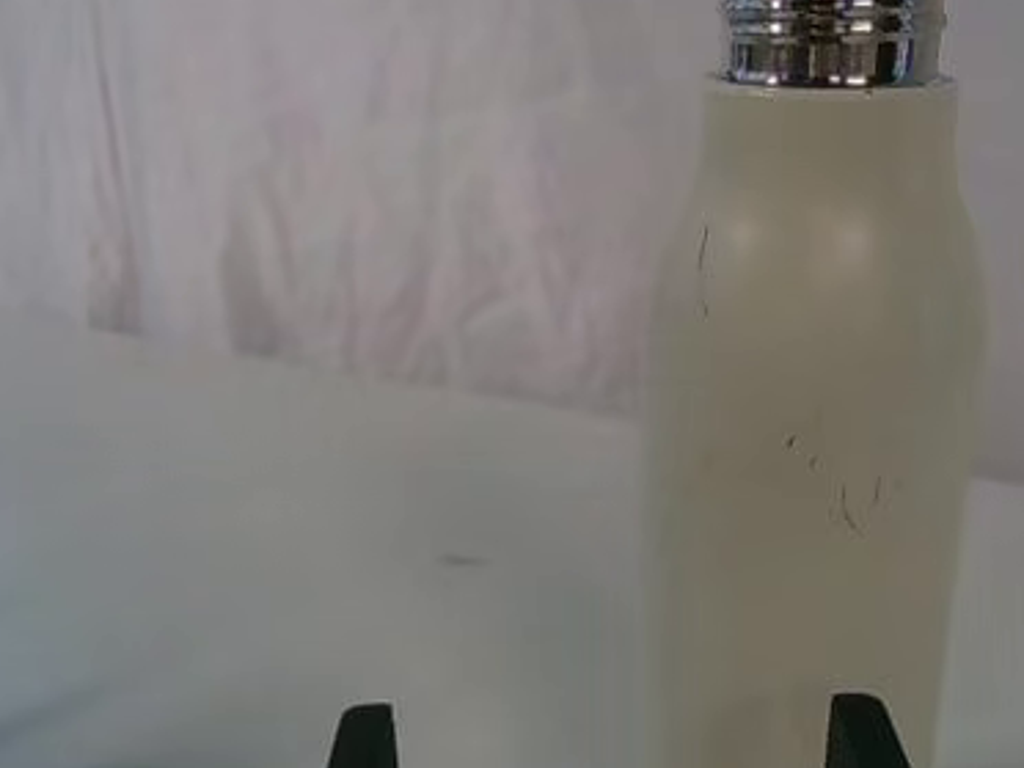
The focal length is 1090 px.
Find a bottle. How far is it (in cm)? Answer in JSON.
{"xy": [816, 350], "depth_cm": 18.8}
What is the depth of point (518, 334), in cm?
65.7
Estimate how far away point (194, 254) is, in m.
0.754
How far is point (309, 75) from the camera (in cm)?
66.2
